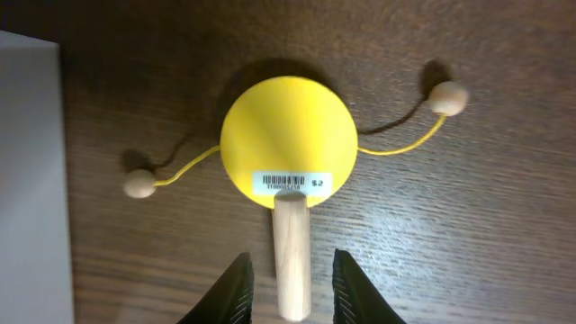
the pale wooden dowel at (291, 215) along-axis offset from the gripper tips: 2.2cm
